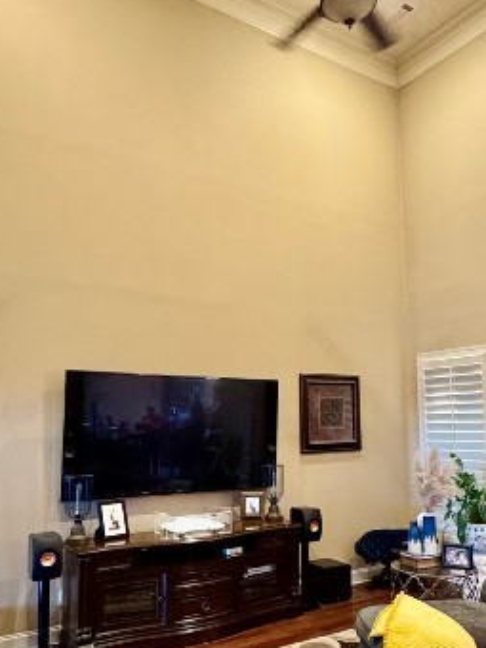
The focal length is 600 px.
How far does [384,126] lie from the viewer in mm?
7437

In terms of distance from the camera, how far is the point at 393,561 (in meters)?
6.00

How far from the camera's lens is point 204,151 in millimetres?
6008

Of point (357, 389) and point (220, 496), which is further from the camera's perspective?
point (357, 389)

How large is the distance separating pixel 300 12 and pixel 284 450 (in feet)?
15.5

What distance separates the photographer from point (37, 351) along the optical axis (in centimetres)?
491

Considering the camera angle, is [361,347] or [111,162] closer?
[111,162]

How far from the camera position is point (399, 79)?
299 inches

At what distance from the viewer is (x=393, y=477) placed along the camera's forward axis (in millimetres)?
6605

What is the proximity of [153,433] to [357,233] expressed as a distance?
337 centimetres

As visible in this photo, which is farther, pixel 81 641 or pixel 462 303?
pixel 462 303

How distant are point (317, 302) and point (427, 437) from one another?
200 centimetres

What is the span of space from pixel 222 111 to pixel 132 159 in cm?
119

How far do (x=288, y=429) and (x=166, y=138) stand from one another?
3065 mm

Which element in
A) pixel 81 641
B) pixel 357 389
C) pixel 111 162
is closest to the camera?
pixel 81 641

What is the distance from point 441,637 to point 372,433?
148 inches

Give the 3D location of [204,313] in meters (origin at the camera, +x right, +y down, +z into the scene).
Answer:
(-0.34, -0.07, 5.73)

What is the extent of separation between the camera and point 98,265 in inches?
208

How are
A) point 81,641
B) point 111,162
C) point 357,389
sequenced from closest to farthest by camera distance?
point 81,641 < point 111,162 < point 357,389

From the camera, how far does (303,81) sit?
6830mm

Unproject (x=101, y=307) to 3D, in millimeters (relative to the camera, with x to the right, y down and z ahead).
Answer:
(-1193, -106, 5233)

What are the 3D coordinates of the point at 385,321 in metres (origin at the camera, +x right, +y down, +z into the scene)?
(1.70, 0.00, 6.94)

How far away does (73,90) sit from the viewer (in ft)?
17.8
